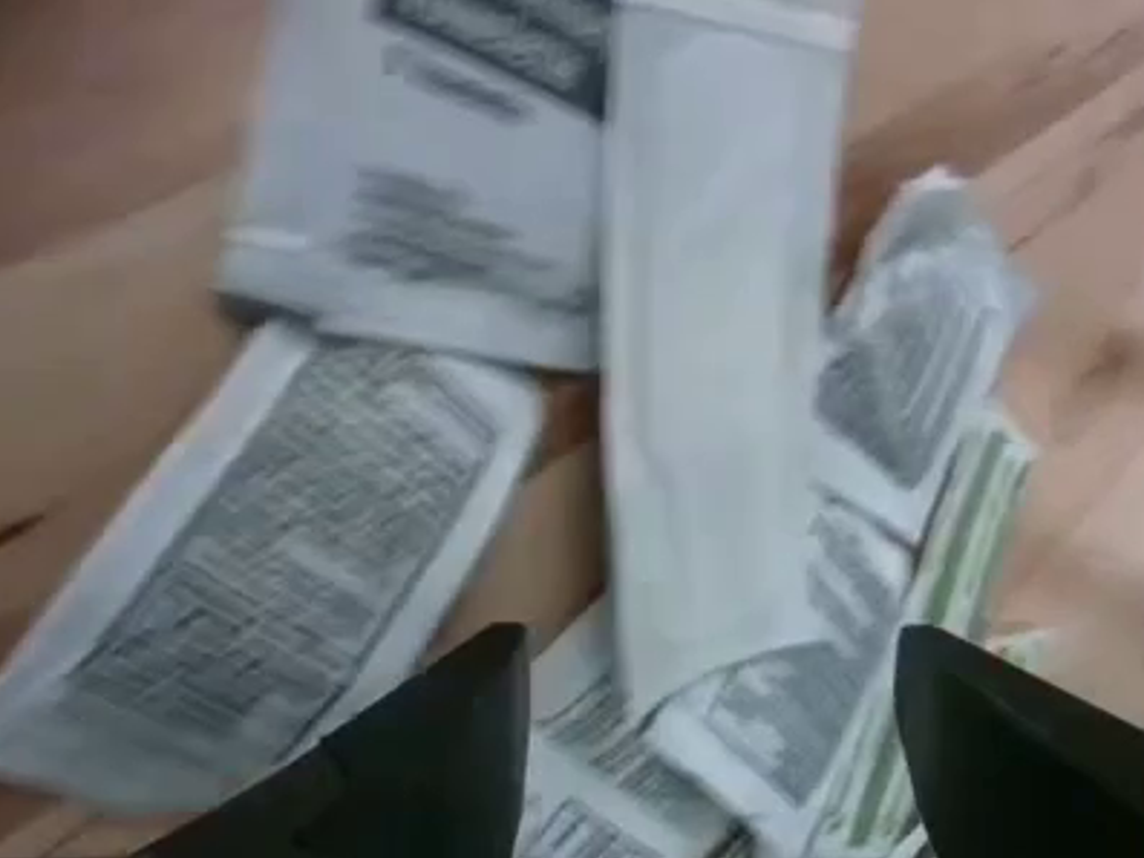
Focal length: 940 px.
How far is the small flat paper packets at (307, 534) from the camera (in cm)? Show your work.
Physical span ≈ 5.6 cm
Edge pixels: (95, 805), (449, 354)
Span in the image = √((449 − 95)² + (805 − 354)²) = 573 px
Depth = focal length × physical span / span in the image = 940 × 5.6 / 573 = 9.2 cm
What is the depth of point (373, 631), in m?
0.10
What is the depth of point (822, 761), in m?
0.16
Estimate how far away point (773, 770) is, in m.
0.15
